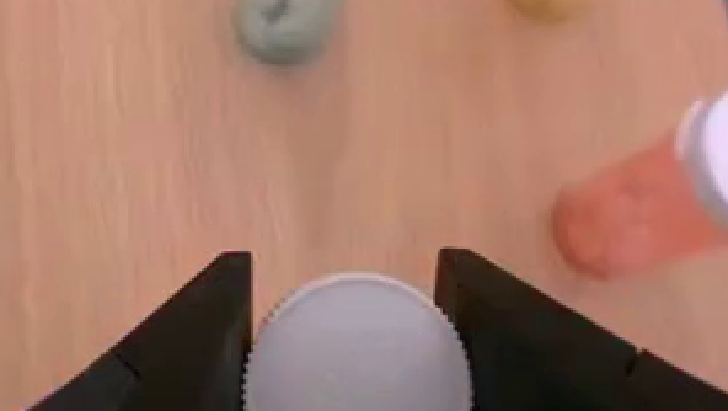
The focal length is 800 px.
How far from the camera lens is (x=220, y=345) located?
0.076 metres

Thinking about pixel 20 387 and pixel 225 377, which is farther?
pixel 20 387

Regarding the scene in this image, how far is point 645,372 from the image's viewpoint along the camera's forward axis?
7.4 centimetres

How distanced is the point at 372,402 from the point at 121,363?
0.028 m

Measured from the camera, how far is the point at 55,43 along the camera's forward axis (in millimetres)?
179

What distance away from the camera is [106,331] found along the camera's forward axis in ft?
0.550

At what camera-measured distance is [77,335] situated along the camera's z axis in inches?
6.53

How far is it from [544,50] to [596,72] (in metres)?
0.014

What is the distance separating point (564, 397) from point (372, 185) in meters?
0.119

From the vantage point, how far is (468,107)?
0.649 ft

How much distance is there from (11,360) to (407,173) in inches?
3.85

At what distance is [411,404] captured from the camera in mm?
87

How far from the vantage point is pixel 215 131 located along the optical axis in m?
0.183

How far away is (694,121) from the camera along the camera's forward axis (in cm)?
14.4

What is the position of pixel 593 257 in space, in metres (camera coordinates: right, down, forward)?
(0.051, 0.011, 0.187)

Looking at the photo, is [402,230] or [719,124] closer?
[719,124]

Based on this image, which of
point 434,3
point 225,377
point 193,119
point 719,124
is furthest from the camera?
point 434,3

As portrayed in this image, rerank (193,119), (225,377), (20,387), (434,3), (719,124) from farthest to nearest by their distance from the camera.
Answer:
(434,3)
(193,119)
(20,387)
(719,124)
(225,377)

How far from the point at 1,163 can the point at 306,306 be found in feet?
0.374

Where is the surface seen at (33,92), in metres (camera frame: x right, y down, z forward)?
(-0.077, -0.026, 0.175)

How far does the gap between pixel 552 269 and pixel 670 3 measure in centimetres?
8.1

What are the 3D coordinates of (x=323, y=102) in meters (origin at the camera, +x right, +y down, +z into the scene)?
(-0.010, -0.025, 0.190)

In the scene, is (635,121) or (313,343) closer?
(313,343)
